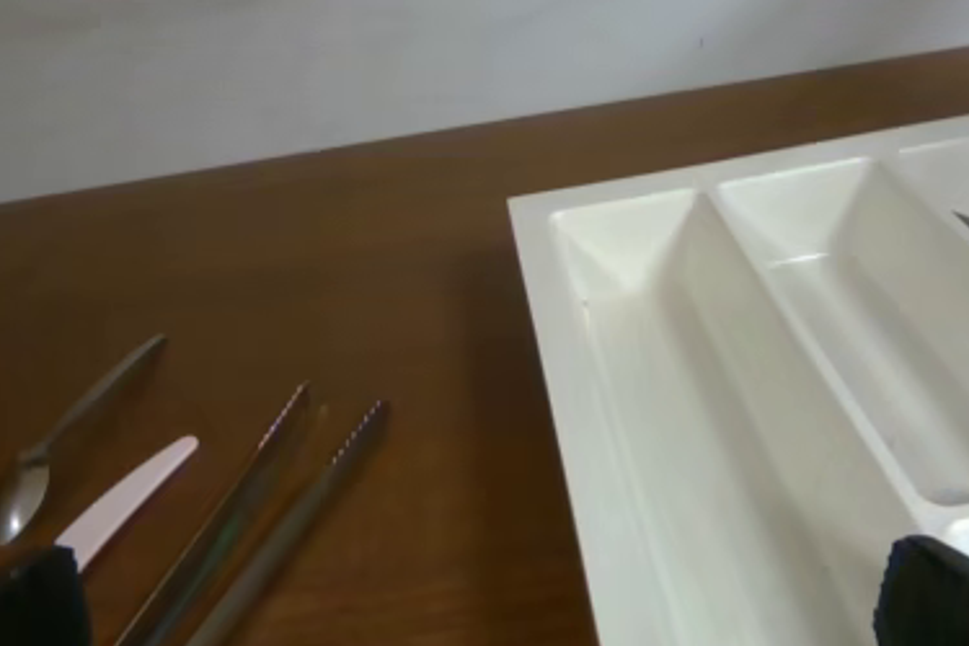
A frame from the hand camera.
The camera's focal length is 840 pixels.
[request] The gripper needs to line up with the metal utensil seen at (24,484); what side-to-side move does that take?
[reply] 200 mm to the left
[request] The gripper needs to line up with the tray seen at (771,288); what side-to-side move does that take?
[reply] 113 mm to the right
[request] If we only count the gripper's forward direction, how far is the tray from the fingertips?
[reply] ~232 mm
[request] Forward gap along the gripper's pointing direction between gripper tips and the metal utensil seen at (24,484)?
[reply] ~214 mm
